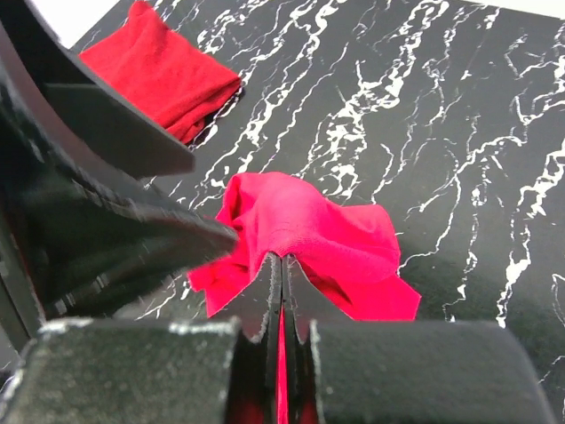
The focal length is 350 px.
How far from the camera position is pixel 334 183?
0.388 m

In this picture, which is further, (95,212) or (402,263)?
(402,263)

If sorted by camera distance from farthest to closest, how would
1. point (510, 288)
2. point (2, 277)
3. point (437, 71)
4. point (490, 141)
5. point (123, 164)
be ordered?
point (437, 71), point (490, 141), point (510, 288), point (123, 164), point (2, 277)

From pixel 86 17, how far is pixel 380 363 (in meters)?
0.780

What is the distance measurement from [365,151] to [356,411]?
39.0 cm

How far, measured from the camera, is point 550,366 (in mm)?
279

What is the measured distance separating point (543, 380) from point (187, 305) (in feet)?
1.056

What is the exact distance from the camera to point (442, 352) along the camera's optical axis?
3.2 centimetres

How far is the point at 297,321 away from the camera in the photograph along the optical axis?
0.253 feet

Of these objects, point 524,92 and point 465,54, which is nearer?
point 524,92

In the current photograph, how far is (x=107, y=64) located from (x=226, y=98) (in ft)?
0.643

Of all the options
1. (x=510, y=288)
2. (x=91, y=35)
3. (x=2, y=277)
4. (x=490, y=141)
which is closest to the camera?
(x=2, y=277)

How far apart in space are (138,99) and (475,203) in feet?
1.394

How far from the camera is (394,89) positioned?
16.93 inches

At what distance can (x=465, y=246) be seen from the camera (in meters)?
0.333

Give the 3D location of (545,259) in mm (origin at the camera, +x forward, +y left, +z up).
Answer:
(315, -243, -43)

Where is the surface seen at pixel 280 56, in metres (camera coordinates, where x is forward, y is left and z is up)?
(0.491, 0.003, 0.219)

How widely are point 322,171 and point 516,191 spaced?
0.200 m

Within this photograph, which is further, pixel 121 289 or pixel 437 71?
pixel 437 71

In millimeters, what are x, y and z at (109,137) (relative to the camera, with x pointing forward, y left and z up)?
(163, 81, 35)

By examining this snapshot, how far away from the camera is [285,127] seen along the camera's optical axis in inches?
17.10

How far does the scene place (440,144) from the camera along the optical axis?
0.386 metres

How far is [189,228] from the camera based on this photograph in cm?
12.8
